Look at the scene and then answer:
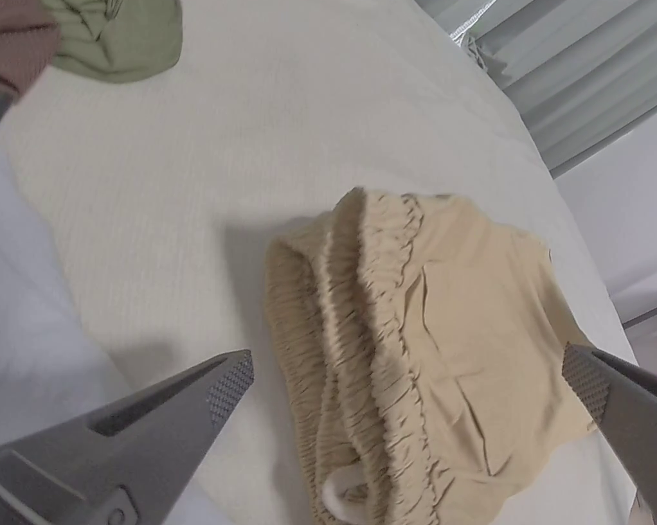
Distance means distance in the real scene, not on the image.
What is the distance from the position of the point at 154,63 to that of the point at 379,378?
0.188 m

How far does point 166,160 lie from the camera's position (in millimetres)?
154

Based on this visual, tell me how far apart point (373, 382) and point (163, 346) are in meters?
0.079

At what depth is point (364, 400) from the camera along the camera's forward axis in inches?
4.74

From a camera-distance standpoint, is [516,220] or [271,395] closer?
[271,395]

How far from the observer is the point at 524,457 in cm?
17.0

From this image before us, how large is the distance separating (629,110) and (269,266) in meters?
2.196

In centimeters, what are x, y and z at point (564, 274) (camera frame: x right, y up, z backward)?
(42.5, -4.1, -51.9)

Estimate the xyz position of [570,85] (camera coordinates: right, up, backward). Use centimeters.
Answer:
(120.3, 85.9, -122.1)

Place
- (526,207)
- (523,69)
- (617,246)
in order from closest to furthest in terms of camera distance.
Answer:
(526,207), (523,69), (617,246)

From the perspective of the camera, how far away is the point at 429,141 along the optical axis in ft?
1.205

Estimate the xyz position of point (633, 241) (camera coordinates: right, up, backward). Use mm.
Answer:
(1914, 32, -1576)

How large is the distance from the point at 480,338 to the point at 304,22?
333mm

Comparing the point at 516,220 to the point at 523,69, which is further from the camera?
the point at 523,69

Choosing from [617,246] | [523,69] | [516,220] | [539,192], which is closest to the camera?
[516,220]

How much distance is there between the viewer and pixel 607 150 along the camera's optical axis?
153.7 cm

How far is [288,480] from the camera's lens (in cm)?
13.3

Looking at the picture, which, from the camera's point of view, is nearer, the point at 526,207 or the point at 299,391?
the point at 299,391

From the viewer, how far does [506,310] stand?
25.6 cm

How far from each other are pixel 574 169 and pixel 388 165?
7.040 feet

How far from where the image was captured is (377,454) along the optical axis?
115 millimetres

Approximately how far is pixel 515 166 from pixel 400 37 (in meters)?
0.390

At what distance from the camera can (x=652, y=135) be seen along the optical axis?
4.319 feet
